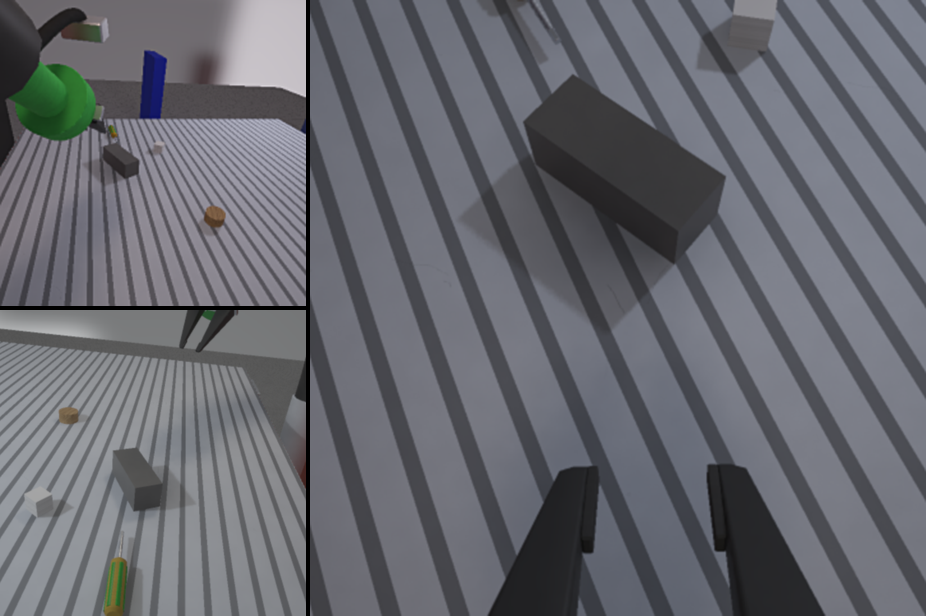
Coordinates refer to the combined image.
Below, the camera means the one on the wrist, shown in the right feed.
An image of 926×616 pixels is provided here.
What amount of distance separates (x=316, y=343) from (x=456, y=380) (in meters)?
0.08

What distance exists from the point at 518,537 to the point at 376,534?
2.81 inches

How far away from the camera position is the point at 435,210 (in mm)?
367

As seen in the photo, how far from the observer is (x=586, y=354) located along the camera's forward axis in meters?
0.33

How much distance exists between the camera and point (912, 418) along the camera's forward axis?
313 millimetres

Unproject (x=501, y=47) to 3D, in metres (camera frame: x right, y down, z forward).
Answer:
(-0.079, -0.178, 0.409)

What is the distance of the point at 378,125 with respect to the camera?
39.0 centimetres

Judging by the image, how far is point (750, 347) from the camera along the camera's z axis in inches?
12.99

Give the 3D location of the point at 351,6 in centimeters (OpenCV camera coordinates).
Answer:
(-18.6, -21.1, 42.6)

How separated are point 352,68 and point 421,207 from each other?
12.0 centimetres

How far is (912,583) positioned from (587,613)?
160 millimetres

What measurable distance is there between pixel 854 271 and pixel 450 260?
9.36 inches

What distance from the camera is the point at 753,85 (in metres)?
0.39

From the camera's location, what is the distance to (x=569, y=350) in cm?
33.4

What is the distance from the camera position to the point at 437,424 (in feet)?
1.06

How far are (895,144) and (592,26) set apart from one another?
8.60 inches

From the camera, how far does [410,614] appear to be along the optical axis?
0.29 metres

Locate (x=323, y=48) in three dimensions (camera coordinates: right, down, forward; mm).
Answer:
(-199, -176, 414)
